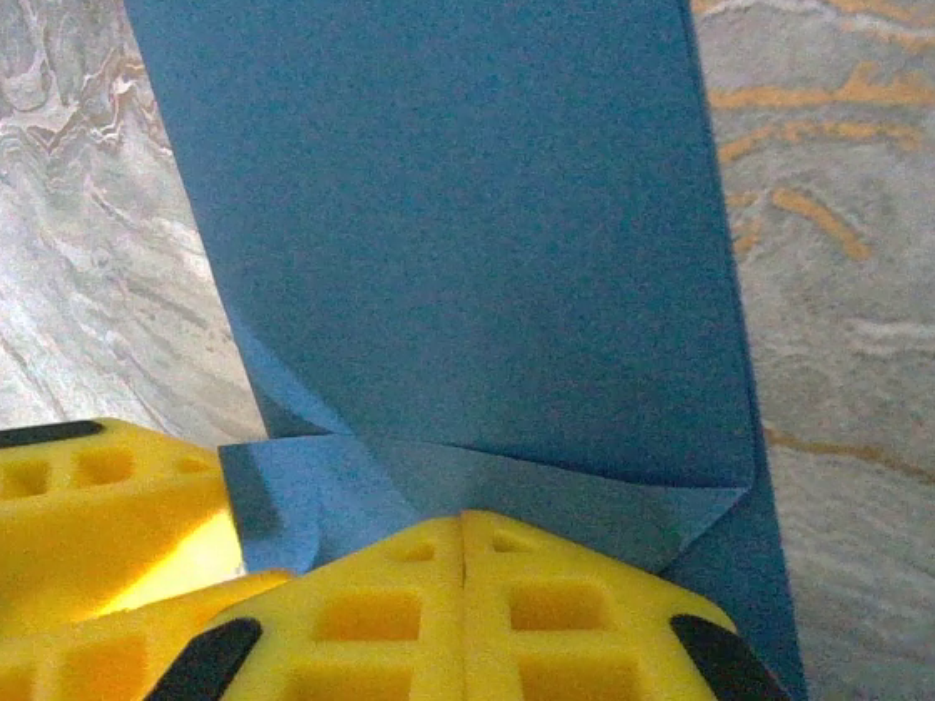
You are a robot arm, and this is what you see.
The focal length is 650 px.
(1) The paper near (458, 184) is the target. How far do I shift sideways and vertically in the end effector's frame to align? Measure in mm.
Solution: Left by 1 millimetre, then up by 52 millimetres.
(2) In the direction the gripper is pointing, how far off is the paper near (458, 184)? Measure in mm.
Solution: Around 6 millimetres.
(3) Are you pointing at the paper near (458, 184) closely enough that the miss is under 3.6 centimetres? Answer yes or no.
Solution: No.
